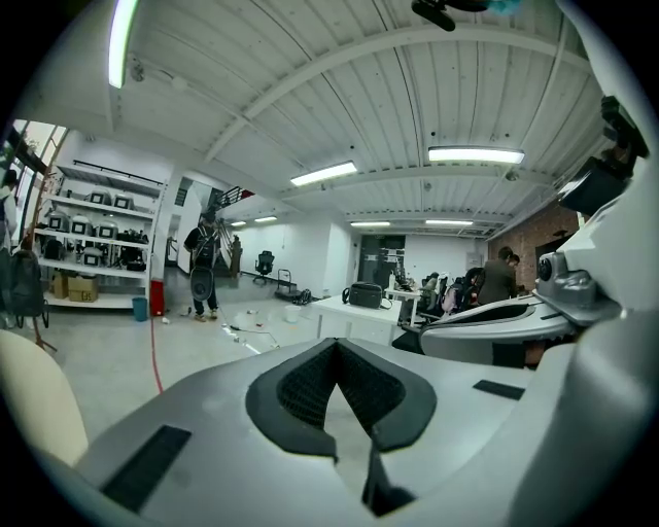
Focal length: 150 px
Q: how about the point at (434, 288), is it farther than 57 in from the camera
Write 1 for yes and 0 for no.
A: 1
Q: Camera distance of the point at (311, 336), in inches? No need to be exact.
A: 86 in.
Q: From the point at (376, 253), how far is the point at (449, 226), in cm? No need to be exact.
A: Straight line: 256 cm.
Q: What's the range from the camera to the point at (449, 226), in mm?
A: Depth: 4060 mm.
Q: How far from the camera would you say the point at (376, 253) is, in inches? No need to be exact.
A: I'd estimate 215 in.
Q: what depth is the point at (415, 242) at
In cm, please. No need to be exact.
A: The depth is 489 cm.
